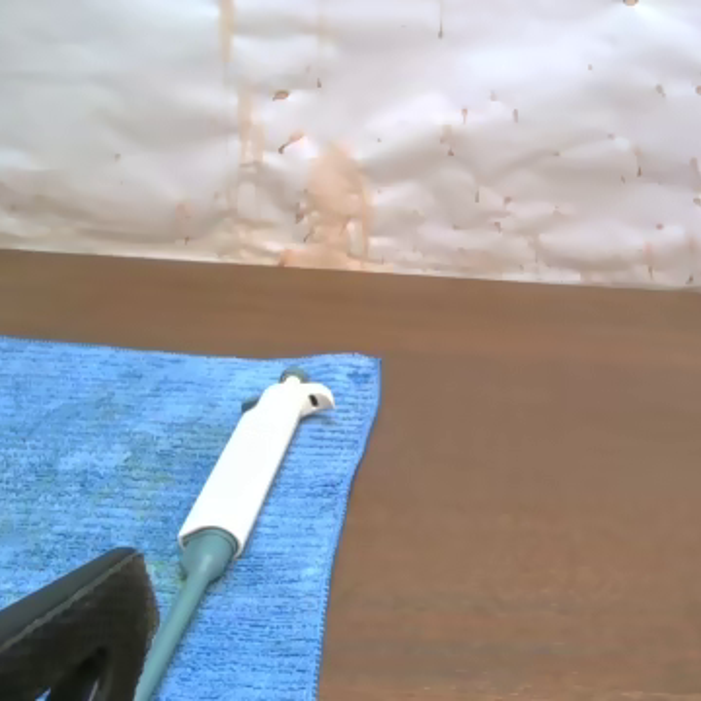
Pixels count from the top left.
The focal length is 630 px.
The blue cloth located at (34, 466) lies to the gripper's left.
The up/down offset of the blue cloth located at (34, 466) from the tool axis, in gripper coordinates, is 13.9 centimeters down.
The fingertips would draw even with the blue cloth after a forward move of 19.9 centimeters.
